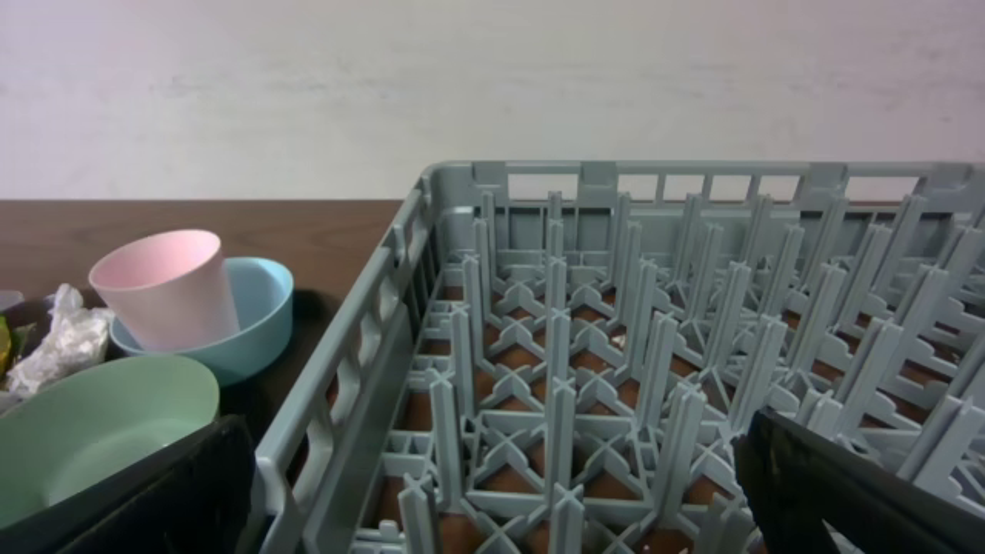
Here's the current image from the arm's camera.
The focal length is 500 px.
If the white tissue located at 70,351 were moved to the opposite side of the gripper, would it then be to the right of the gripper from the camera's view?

yes

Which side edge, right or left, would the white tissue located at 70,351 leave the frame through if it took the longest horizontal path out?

right

